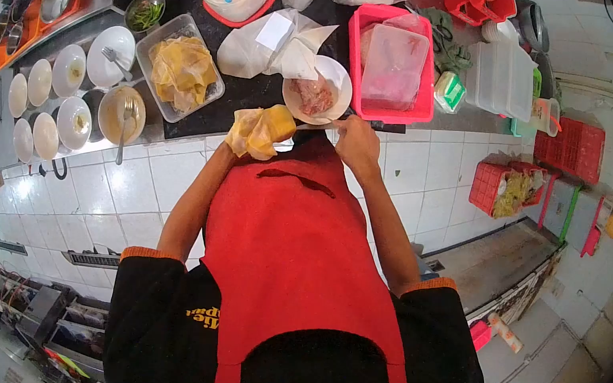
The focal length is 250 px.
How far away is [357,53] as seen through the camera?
1.613ft

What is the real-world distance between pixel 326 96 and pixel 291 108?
93 millimetres

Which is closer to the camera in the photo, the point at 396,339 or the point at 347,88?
the point at 396,339

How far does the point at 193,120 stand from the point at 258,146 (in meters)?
0.20

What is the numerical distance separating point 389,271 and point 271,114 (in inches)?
17.34

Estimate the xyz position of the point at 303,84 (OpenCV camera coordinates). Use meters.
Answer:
(-0.004, -0.258, 0.550)

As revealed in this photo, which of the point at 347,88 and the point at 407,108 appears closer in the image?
the point at 347,88

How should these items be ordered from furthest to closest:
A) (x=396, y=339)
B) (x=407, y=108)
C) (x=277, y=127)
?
(x=407, y=108) → (x=277, y=127) → (x=396, y=339)

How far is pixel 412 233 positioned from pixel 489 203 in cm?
81.1

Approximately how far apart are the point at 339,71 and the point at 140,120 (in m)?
0.54

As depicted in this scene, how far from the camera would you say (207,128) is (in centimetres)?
59.5

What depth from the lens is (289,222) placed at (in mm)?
351

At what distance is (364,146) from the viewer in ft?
1.47

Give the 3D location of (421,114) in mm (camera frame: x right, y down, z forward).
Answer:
(318, -204, 592)

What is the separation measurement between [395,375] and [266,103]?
23.90 inches

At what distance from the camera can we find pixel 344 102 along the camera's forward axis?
0.58 m

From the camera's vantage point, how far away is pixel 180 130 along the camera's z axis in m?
0.57

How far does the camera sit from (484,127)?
2.406 feet

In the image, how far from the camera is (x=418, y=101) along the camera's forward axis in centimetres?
61.0

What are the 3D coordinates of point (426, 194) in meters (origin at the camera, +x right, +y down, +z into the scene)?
(1.020, 0.032, 1.900)

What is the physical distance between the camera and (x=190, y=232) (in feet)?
1.42

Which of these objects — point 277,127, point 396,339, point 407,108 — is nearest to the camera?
point 396,339
